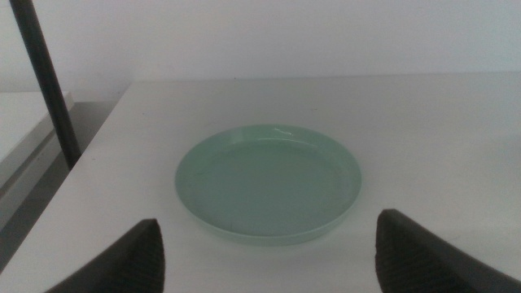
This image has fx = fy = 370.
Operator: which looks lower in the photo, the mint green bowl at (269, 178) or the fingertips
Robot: The fingertips
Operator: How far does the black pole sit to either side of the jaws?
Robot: 22.8 centimetres left
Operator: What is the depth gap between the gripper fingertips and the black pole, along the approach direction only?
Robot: 29.6 centimetres
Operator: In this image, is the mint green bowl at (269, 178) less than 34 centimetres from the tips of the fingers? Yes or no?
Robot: Yes
